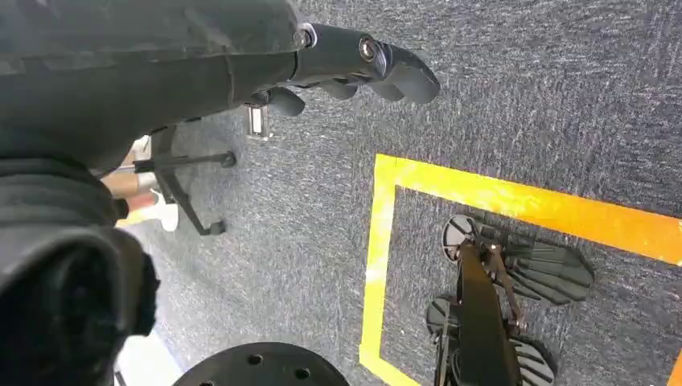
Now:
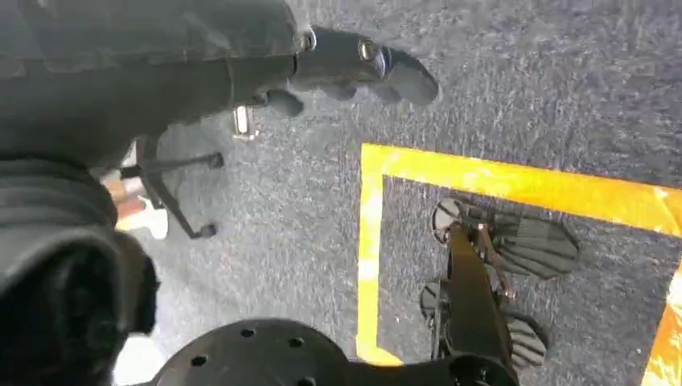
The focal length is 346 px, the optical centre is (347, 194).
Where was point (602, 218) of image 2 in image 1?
[622, 247]
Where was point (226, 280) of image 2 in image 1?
[232, 278]
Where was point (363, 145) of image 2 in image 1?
[378, 154]
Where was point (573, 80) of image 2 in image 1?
[598, 104]
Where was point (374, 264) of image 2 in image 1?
[382, 274]
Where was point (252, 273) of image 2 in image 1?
[258, 273]
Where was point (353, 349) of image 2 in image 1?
[356, 357]
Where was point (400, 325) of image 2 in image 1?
[405, 337]
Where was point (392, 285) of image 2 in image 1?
[399, 297]
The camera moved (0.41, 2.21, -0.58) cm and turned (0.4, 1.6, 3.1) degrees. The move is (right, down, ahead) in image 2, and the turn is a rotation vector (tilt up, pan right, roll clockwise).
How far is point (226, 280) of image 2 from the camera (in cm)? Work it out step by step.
Same point in image 1: (232, 278)
Lens distortion: small
With the camera's turn undone = (232, 278) rotated by (-0.4, -1.6, -3.1) degrees = (226, 288)
Parallax in y = 288 − 280 = 8 px, too small to triangulate
Depth by eye ≈ 100.7 cm
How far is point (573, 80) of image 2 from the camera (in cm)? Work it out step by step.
Same point in image 1: (598, 104)
Lens distortion: small
With the camera's turn undone = (598, 104) rotated by (-0.4, -1.6, -3.1) degrees = (578, 95)
Parallax in y = 95 − 80 = 15 px
Pixels from centre = 95 − 194 = -99 px
Depth = (focal length × move down − pixels from centre × move ahead) / parallax = (346 × 2.21 − (-99) × (-0.58)) / 15 = (764.66 − 57.42) / 15 = 707.24 / 15 = 47.1 cm
